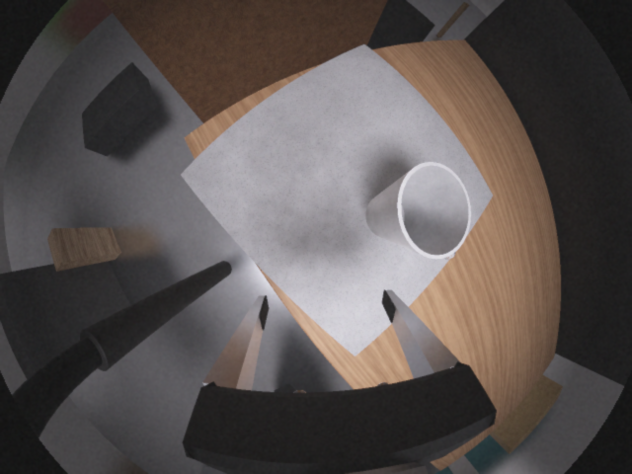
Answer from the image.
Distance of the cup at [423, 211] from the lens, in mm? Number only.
219

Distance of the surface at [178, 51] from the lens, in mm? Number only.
260

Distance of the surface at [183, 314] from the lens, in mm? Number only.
1094

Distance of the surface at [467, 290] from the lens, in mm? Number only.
279

